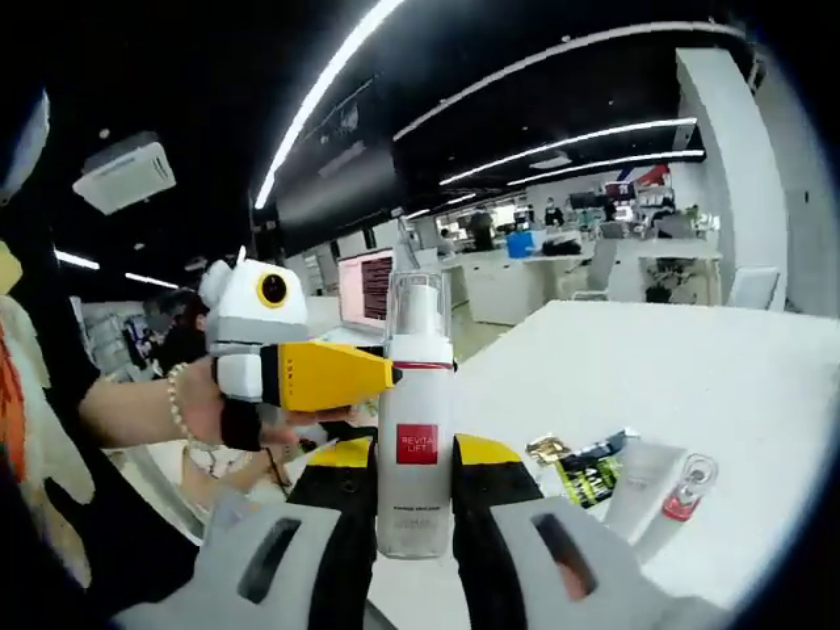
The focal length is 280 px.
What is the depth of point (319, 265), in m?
4.66
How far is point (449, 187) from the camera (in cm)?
541.1
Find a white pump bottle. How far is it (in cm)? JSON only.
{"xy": [415, 445], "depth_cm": 9.1}
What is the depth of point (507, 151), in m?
4.26
